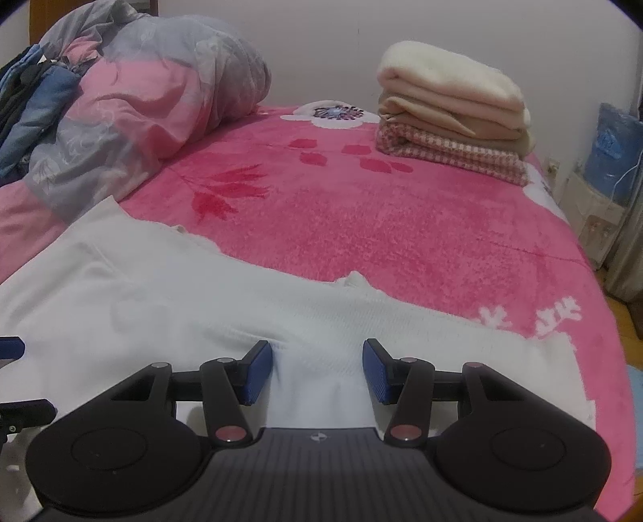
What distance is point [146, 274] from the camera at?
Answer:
0.201 meters.
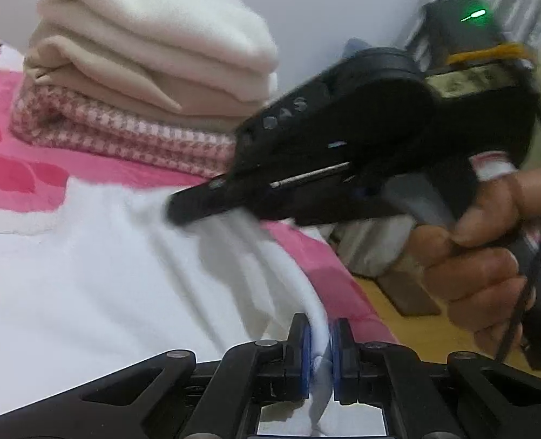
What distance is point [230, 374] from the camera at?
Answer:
0.085 meters.
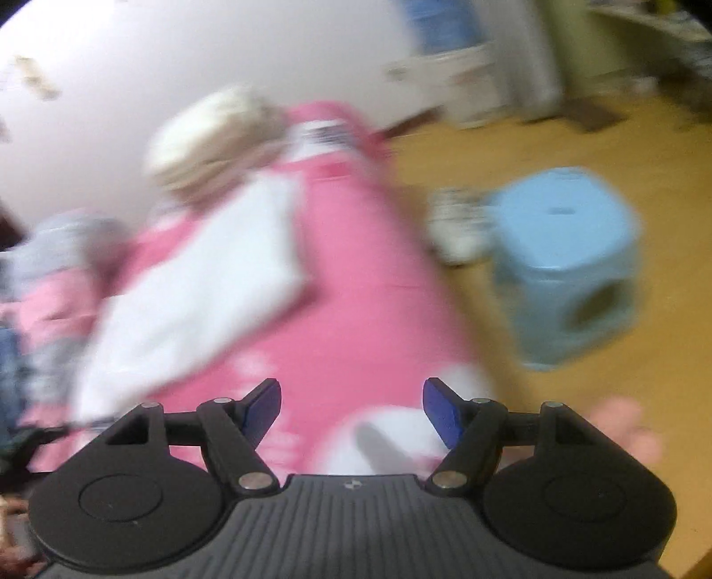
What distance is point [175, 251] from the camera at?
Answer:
0.525 meters.
